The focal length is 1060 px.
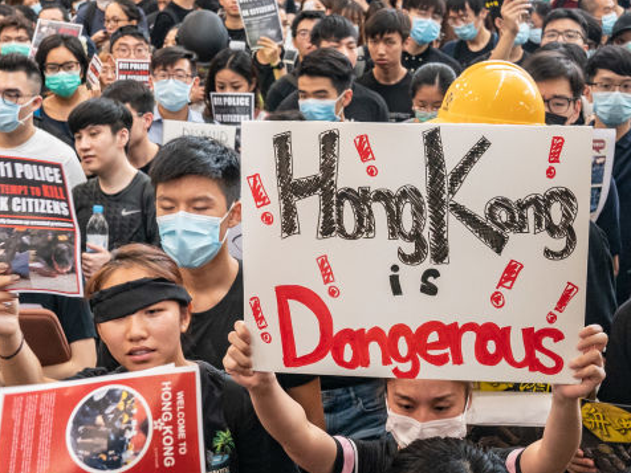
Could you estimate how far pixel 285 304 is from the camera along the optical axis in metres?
2.43

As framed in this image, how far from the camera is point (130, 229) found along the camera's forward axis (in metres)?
4.47

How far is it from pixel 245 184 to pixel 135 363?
1.80 feet

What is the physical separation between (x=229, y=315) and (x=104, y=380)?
167cm

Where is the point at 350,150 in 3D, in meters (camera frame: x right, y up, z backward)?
(0.08, 0.19, -2.39)

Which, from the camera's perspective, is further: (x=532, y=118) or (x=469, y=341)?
(x=532, y=118)

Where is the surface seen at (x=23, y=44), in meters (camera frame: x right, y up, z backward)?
(-1.95, 1.28, -7.44)

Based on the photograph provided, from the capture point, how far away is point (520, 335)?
233 cm

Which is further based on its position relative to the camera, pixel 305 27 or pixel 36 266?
pixel 305 27

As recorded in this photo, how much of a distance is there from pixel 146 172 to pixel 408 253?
291 centimetres

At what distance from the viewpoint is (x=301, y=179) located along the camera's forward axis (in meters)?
2.42

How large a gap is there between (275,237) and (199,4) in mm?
8041

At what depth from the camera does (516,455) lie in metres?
2.39

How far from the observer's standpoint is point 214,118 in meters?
6.00

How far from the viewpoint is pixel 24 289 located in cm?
295

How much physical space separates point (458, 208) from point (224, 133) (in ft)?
8.25

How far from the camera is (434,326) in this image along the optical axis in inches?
93.6

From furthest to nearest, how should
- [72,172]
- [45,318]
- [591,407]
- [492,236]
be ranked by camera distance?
[72,172] → [45,318] → [591,407] → [492,236]

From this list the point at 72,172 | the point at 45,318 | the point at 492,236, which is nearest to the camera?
the point at 492,236

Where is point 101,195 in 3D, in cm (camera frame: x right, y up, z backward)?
(-90, 17, -459)

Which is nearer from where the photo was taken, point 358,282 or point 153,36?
point 358,282

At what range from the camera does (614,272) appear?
14.0 ft

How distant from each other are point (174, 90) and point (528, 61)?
83.5 inches
